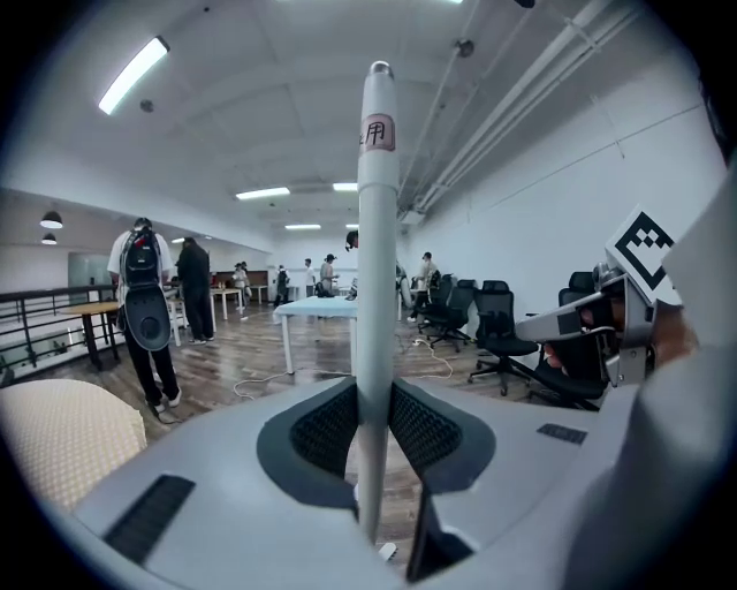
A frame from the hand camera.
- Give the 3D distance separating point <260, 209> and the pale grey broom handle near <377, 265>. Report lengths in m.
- 6.35 metres.
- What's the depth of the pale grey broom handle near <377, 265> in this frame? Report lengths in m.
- 0.09 metres.
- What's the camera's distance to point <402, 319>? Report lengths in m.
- 4.30 metres.
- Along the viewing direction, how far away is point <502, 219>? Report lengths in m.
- 1.92 metres.
